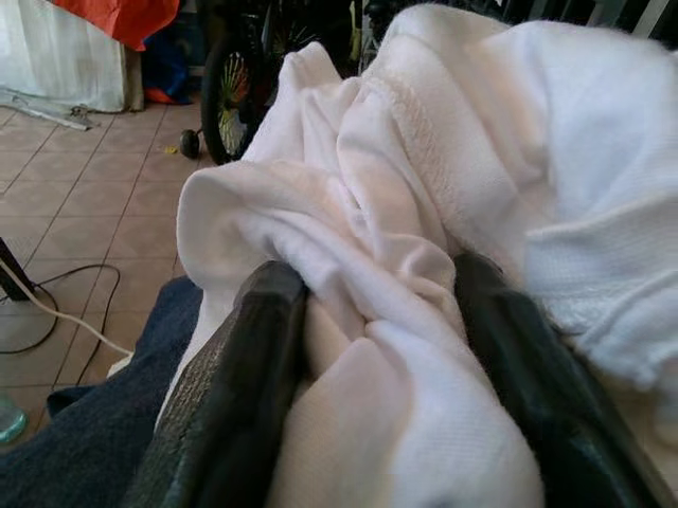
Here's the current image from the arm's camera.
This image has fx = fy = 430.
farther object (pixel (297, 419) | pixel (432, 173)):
pixel (432, 173)
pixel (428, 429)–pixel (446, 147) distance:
5.6cm
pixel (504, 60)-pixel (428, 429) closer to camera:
pixel (428, 429)
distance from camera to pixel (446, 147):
9.0cm
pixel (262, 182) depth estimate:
9.0cm
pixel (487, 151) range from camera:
8.8cm
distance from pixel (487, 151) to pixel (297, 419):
6.3cm
